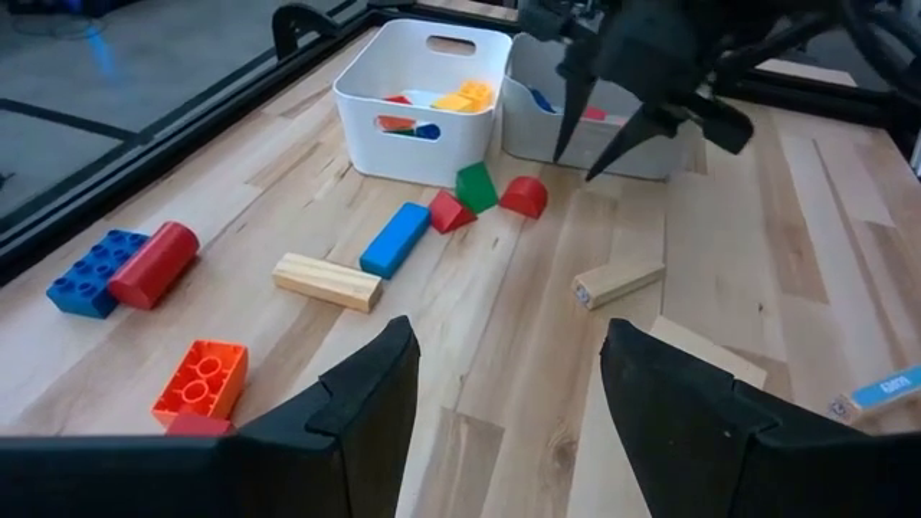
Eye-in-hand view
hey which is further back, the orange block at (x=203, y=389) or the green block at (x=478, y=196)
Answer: the green block
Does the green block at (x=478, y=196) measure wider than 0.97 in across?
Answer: yep
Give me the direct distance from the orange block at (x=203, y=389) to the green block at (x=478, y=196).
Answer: about 10 in
